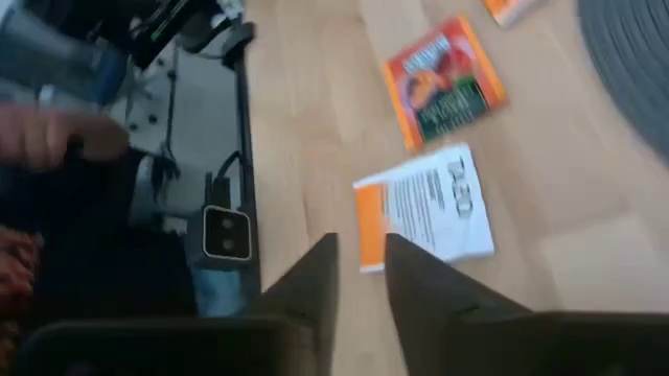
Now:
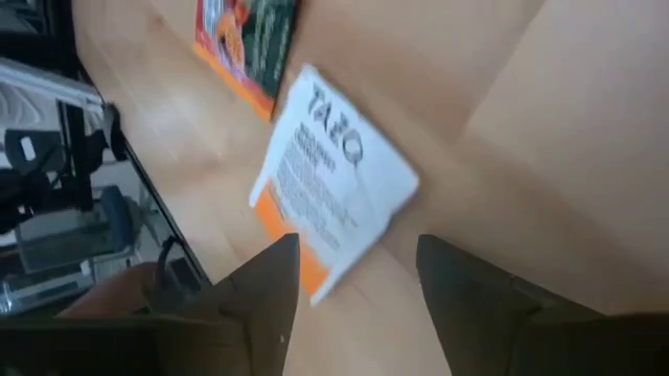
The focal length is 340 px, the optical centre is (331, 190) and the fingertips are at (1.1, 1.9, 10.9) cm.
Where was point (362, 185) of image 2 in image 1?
[456, 230]
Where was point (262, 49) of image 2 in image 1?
[441, 112]
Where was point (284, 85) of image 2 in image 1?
[438, 140]
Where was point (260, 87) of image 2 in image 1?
[419, 127]
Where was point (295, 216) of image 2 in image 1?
[394, 215]
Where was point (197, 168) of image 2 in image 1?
[312, 129]
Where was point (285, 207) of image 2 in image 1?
[389, 206]
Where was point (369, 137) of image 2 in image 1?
[479, 211]
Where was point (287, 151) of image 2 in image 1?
[415, 177]
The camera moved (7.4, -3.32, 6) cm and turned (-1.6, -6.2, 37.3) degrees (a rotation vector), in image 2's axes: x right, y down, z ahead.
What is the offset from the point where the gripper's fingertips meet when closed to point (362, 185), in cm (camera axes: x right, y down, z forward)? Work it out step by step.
In image 1: (456, 230)
Lens distortion: small
With the camera's turn undone = (456, 230) rotated by (1.6, 6.2, -37.3) degrees = (493, 123)
Disparity in x = 493 - 362 = 131 px
Pixels from centre = 493 - 331 = 162 px
Depth = (focal length × move right - pixels from centre × move ahead) / disparity = (340 × 7.4 - 162 × 6) / 131 = (2516 - 972) / 131 = 1544 / 131 = 11.8 cm
Right of the camera = (x - centre x) × depth / focal length = (362 - 331) × 11.8 / 340 = 1.1 cm
Down from the camera = (y - centre y) × depth / focal length = (185 - 190) × 11.8 / 340 = -0.2 cm
From the fingertips = (right, down, depth) - fingertips = (1.1, -0.2, 11.8) - (1.1, 1.9, 10.9) = (0.0, -2.1, 0.9) cm
Between the fingers? no
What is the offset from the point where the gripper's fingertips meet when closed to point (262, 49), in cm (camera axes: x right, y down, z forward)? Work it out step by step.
In image 1: (441, 112)
Lens distortion: small
With the camera's turn undone = (441, 112) rotated by (1.6, 6.2, -37.3) degrees = (405, 35)
Disparity in x = 405 - 262 = 143 px
Pixels from centre = 405 - 331 = 74 px
Depth = (focal length × move right - pixels from centre × move ahead) / disparity = (340 × 7.4 - 74 × 6) / 143 = (2516 - 444) / 143 = 2072 / 143 = 14.5 cm
Right of the camera = (x - centre x) × depth / focal length = (262 - 331) × 14.5 / 340 = -2.9 cm
Down from the camera = (y - centre y) × depth / focal length = (49 - 190) × 14.5 / 340 = -6.0 cm
From the fingertips = (right, down, depth) - fingertips = (-2.9, -6.0, 14.5) - (1.1, 1.9, 10.9) = (-4.0, -7.9, 3.6) cm
Between the fingers? no
